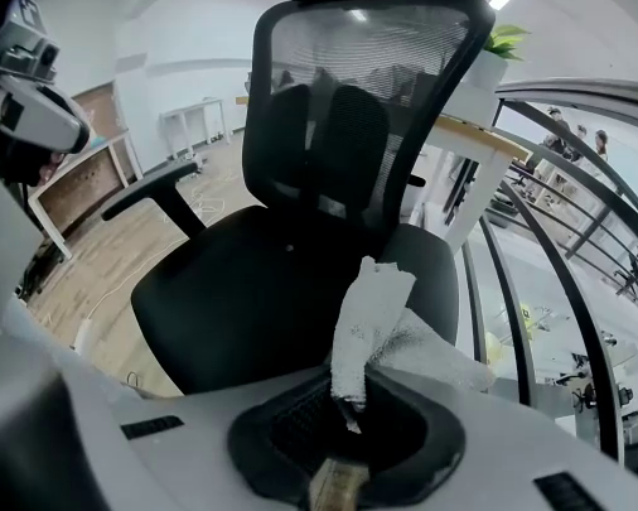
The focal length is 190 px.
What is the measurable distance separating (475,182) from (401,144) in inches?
10.89

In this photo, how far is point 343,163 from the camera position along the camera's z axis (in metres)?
0.36

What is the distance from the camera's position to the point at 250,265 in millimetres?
419

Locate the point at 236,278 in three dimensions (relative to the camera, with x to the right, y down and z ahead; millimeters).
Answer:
(-174, 45, 394)

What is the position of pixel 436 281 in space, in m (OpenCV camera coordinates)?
(0.098, 0.022, 0.139)

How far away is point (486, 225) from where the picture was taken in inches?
22.39

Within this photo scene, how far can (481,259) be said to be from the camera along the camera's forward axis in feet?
3.18

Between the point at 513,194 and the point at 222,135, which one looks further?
the point at 222,135

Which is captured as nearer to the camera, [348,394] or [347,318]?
[348,394]

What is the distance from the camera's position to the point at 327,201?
0.43m

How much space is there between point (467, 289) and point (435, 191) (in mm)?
1157

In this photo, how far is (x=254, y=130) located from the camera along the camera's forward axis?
1.432 ft

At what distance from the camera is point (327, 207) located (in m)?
0.44

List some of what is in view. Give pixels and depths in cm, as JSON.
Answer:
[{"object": "crumpled white cloth", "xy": [372, 318], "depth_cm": 10.8}]

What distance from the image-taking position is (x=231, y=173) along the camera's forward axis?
199.2 centimetres

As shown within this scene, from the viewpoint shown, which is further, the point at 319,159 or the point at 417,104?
the point at 319,159

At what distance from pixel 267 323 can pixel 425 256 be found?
10.89 inches

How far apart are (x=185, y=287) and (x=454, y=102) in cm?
69.4
